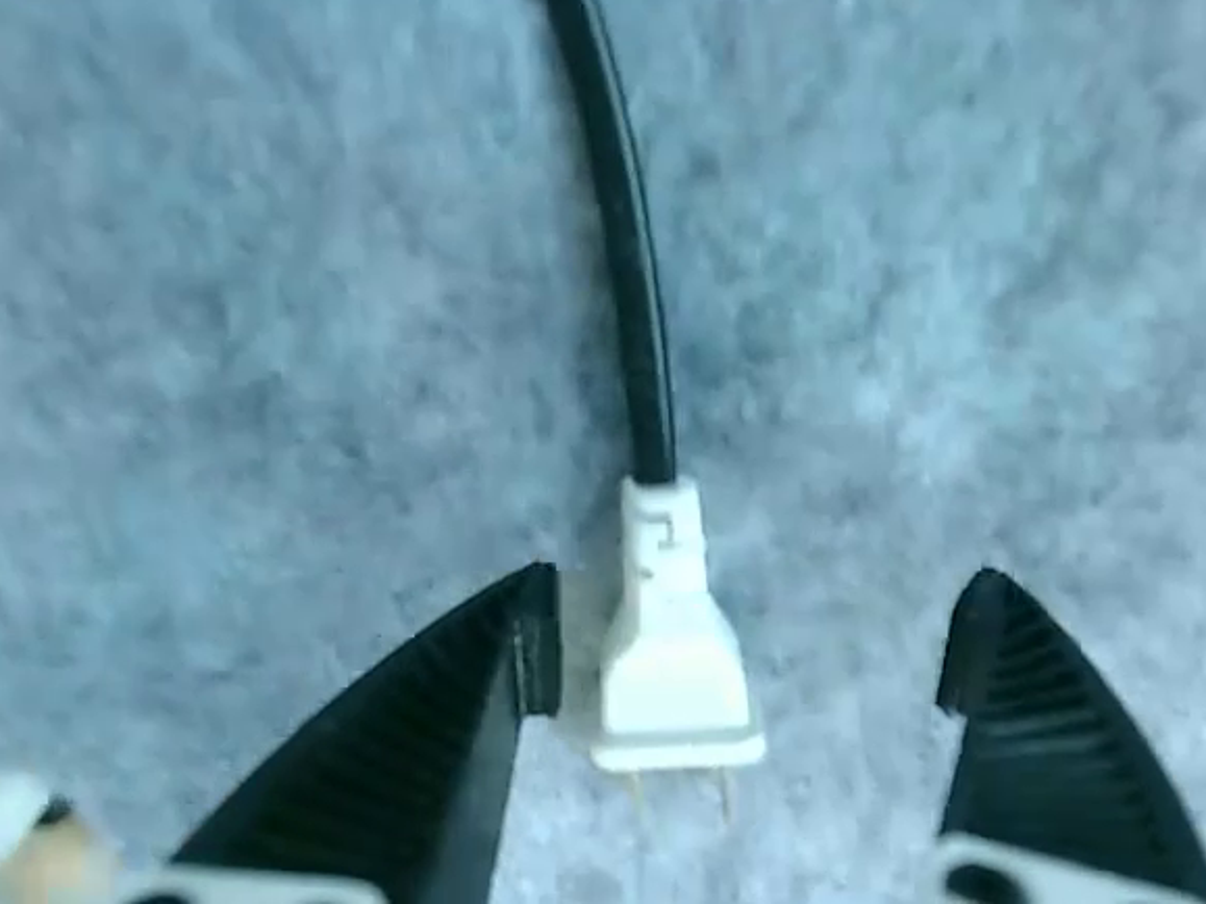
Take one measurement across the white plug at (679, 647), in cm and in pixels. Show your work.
True size ≈ 3.8 cm
Edges: (679, 482), (679, 767)
Apparent size = 767 - 482 = 285 px
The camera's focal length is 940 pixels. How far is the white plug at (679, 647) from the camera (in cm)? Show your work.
Distance = focal length × true size / apparent size = 940 × 3.8 / 285 = 12.5 cm
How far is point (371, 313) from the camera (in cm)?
11.1
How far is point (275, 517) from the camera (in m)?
0.121
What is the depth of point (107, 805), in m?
0.137
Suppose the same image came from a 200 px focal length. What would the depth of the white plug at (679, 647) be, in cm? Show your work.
Distance = focal length × true size / apparent size = 200 × 3.8 / 285 = 2.7 cm
